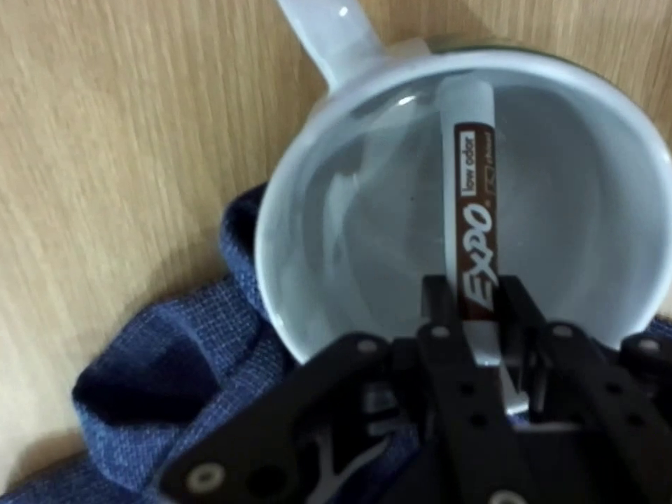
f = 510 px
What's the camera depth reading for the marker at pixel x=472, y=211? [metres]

about 0.159 meters

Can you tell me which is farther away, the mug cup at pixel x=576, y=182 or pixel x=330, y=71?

the mug cup at pixel x=576, y=182

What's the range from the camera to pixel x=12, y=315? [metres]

about 0.270 meters

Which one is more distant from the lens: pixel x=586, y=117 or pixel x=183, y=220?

pixel x=183, y=220

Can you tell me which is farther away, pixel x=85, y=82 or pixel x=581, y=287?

pixel x=85, y=82

